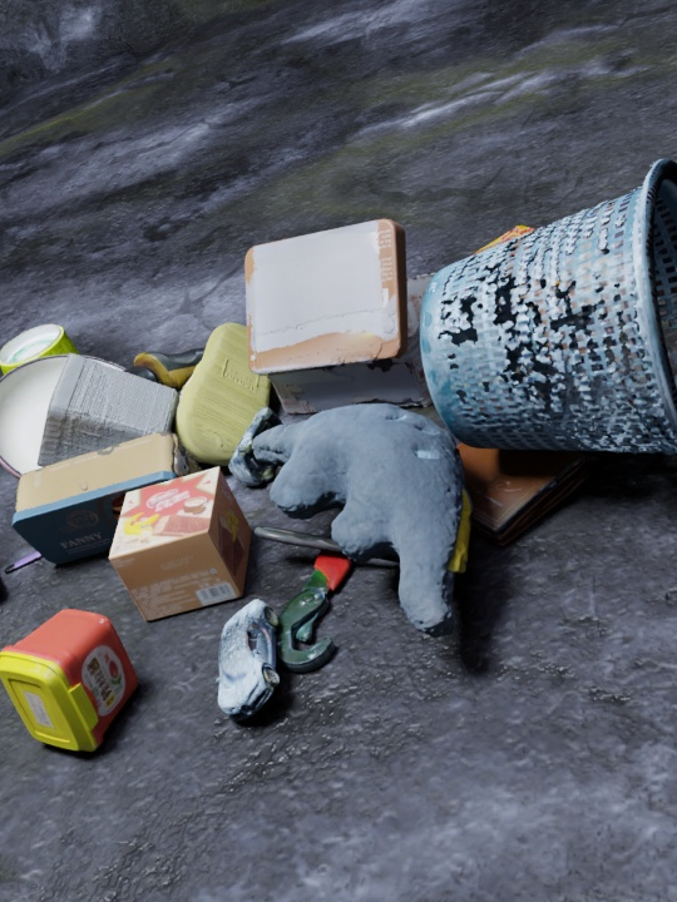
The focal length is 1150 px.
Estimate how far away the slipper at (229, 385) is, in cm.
118.9
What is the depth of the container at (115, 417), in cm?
112.6
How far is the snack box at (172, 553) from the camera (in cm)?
99.6
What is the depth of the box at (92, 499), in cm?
108.2
